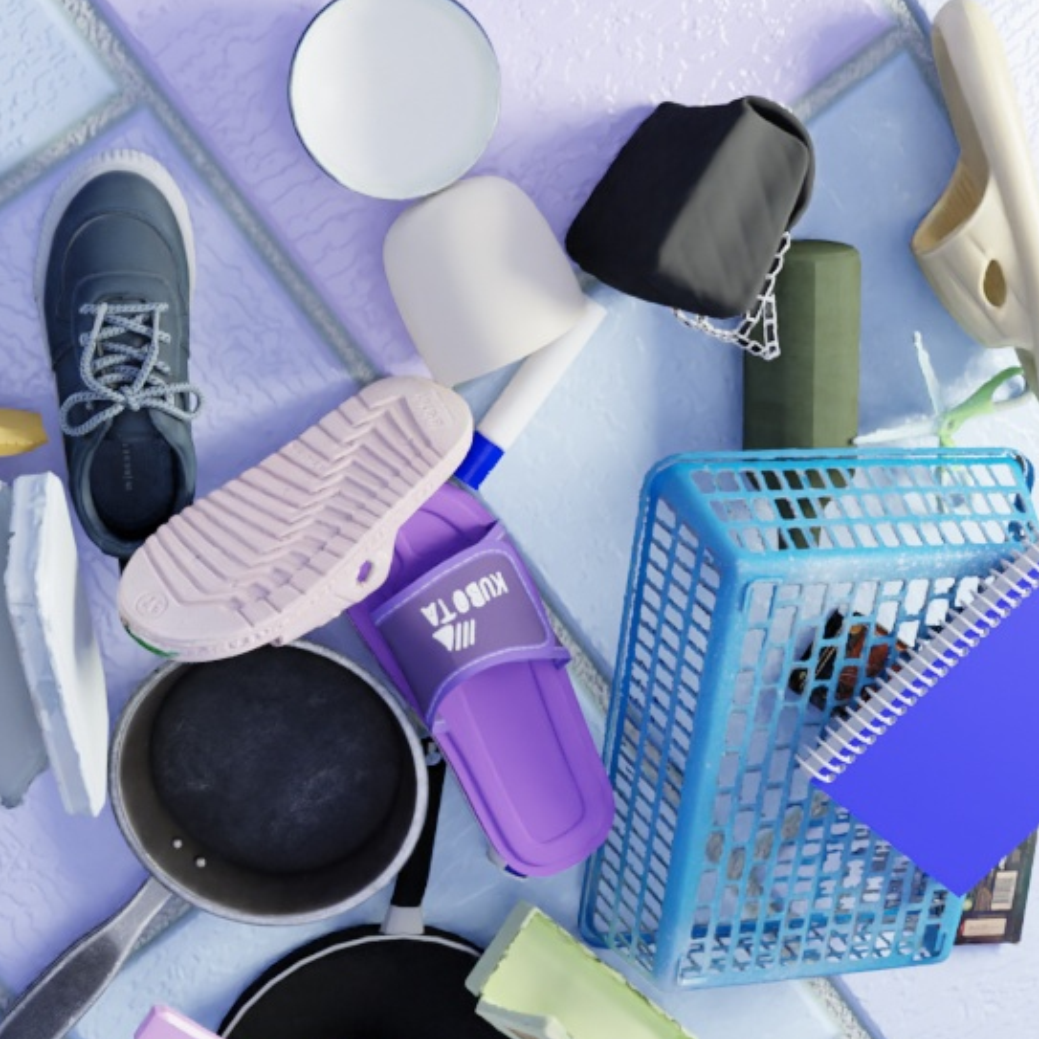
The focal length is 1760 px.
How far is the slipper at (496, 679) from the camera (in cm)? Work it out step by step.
Edges: (399, 529), (593, 853)
Physical span parallel to the image plane ≈ 22.1 cm
Apparent span = √((593 - 399)² + (853 - 529)²) = 378 px
Depth = focal length × physical span / apparent span = 1760 × 22.1 / 378 = 102.9 cm
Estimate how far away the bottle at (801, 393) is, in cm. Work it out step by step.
Edges: (801, 238), (801, 548)
Physical span parallel to the image plane ≈ 19.1 cm
Apparent span = 548 - 238 = 310 px
Depth = focal length × physical span / apparent span = 1760 × 19.1 / 310 = 108.4 cm
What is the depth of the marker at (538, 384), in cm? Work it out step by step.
Edges: (591, 301), (460, 480)
Physical span parallel to the image plane ≈ 13.4 cm
Apparent span = √((591 - 460)² + (480 - 301)²) = 222 px
Depth = focal length × physical span / apparent span = 1760 × 13.4 / 222 = 106.2 cm
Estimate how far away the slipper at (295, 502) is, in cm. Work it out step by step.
Edges: (136, 641), (472, 415)
Physical span parallel to the image plane ≈ 22.6 cm
Apparent span = √((472 - 136)² + (641 - 415)²) = 405 px
Depth = focal length × physical span / apparent span = 1760 × 22.6 / 405 = 98.2 cm
